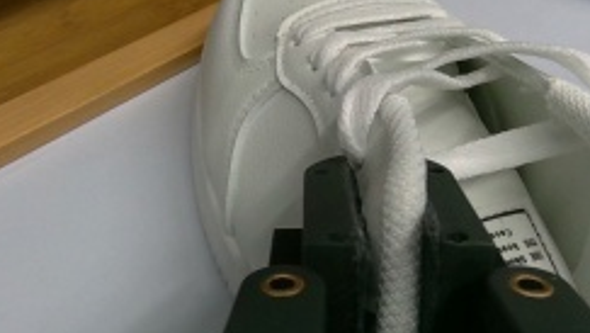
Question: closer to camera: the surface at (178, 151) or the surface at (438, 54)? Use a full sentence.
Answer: For the surface at (178, 151) versus the surface at (438, 54), closer to the camera is the surface at (438, 54).

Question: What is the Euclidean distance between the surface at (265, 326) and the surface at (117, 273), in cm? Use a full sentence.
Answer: In the real scene, the surface at (265, 326) and the surface at (117, 273) are separated by 13.7 cm, point to point.

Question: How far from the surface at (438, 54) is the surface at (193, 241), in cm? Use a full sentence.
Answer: The 3D distance between the surface at (193, 241) and the surface at (438, 54) comes to 10.7 cm.

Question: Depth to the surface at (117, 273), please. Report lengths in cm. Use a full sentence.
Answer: The surface at (117, 273) appears at a camera distance of 18.6 cm.

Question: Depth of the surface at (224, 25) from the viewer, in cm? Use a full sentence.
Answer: The surface at (224, 25) has a depth from the camera of 18.6 cm.

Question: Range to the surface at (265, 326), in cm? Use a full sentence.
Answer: Measured from the camera, the surface at (265, 326) is 6.3 cm away.

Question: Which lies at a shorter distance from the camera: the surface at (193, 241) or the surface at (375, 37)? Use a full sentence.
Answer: Checking the surface at (193, 241) against the surface at (375, 37), the one with less depth is the surface at (375, 37).

